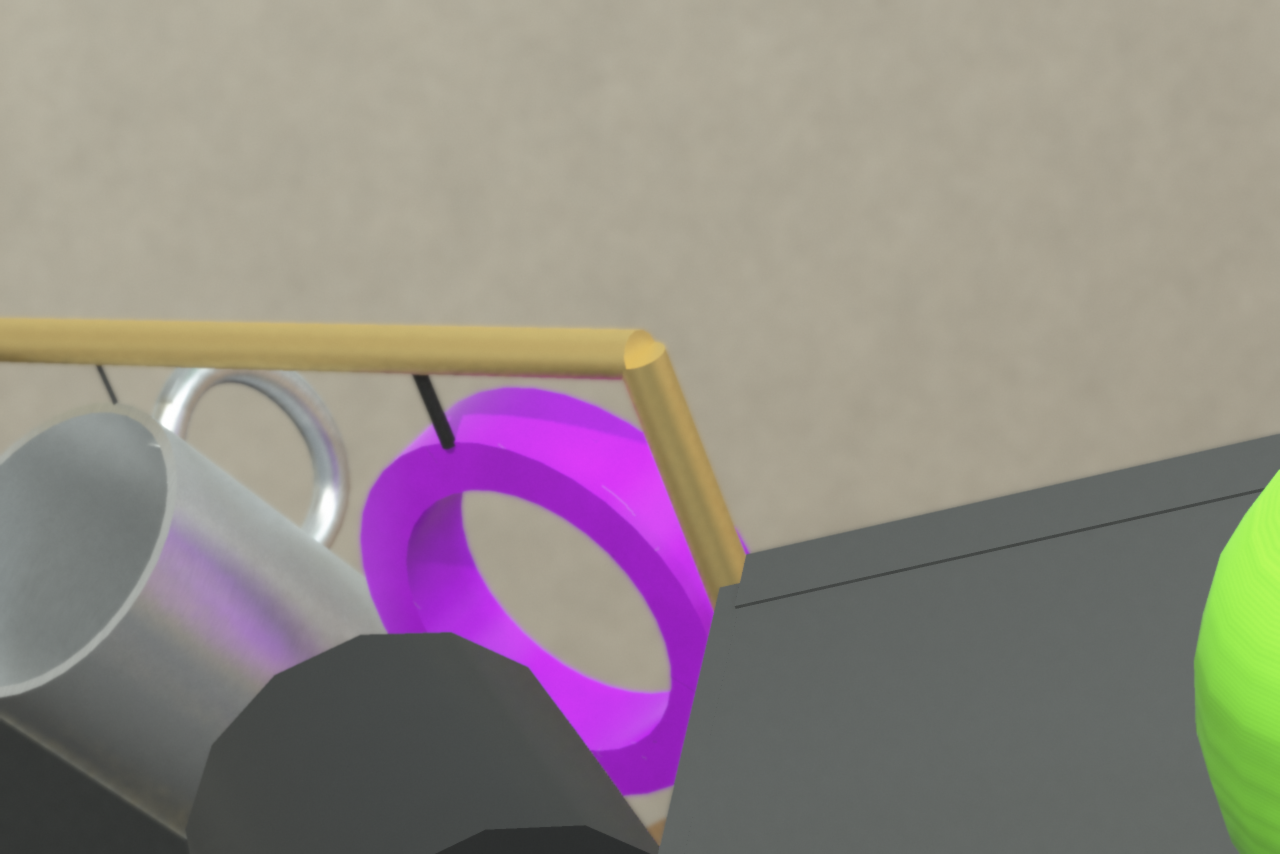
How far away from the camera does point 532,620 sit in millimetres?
3191

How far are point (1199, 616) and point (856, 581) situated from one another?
2.38 inches

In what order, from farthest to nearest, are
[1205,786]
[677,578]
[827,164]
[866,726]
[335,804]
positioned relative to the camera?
[827,164] > [677,578] > [335,804] > [866,726] > [1205,786]

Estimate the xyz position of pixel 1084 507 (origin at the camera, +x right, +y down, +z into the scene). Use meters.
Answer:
(0.065, 0.012, 0.593)

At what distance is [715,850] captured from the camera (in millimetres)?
548

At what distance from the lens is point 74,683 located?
0.986 m

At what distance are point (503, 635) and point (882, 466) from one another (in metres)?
2.257

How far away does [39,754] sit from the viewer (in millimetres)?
1851

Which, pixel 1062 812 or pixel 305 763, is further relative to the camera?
pixel 305 763

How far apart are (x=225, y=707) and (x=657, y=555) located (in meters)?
0.134

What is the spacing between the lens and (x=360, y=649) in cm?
74.8

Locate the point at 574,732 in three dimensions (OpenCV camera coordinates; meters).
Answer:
(-0.012, 0.055, 0.739)

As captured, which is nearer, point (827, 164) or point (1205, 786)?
point (1205, 786)

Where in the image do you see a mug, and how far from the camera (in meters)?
(191, 599), 0.992 meters

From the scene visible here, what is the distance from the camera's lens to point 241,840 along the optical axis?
2.379 ft

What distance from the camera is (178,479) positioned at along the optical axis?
995 millimetres

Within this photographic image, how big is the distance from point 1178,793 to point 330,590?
21.00 inches

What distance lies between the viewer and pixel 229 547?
1.003 metres
